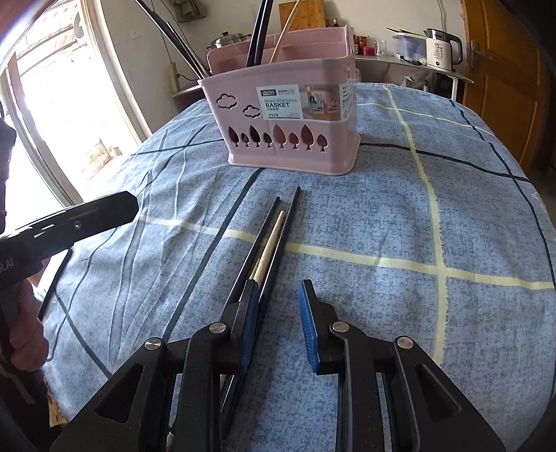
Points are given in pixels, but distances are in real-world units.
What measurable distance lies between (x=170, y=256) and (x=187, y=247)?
1.9 centimetres

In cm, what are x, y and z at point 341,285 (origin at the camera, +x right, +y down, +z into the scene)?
(4.0, 3.2, 12.5)

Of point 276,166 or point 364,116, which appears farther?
point 364,116

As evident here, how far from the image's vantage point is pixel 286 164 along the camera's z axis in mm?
214

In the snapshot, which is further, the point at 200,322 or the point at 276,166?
the point at 276,166

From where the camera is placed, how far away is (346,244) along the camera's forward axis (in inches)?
5.64

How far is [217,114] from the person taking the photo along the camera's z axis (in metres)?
0.196

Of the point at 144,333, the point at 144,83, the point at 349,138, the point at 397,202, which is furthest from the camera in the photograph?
the point at 144,83

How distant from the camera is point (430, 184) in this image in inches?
6.28

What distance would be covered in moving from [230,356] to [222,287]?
0.253 ft

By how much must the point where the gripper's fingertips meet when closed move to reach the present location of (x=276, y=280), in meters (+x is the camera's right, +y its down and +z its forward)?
(-0.001, -0.006, 0.009)

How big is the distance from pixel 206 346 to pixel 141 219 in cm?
20.3

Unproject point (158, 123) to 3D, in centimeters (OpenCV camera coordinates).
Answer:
(-78.8, -73.5, 114.1)

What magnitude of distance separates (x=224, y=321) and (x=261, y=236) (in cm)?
8.5

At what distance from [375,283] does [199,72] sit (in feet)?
0.789

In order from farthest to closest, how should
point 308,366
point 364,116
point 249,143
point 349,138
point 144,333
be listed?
point 364,116 → point 249,143 → point 349,138 → point 144,333 → point 308,366

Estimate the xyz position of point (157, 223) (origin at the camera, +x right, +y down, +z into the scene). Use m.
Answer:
(-0.126, -0.011, 0.201)

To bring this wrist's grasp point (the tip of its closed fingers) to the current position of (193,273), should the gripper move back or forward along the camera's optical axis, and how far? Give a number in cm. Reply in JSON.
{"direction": "forward", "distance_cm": 2.5}

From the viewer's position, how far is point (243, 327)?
0.268ft

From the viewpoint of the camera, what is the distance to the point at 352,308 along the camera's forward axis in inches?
4.52

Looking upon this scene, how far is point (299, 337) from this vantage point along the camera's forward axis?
0.111 meters

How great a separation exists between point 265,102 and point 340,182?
99 mm

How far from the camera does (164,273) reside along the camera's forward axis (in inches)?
6.24

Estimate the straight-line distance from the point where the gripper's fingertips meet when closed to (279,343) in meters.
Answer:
0.032

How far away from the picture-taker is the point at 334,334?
72 millimetres

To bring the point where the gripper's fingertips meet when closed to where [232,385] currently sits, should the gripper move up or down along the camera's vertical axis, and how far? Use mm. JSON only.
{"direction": "down", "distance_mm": 49}

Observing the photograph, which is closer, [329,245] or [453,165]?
[329,245]
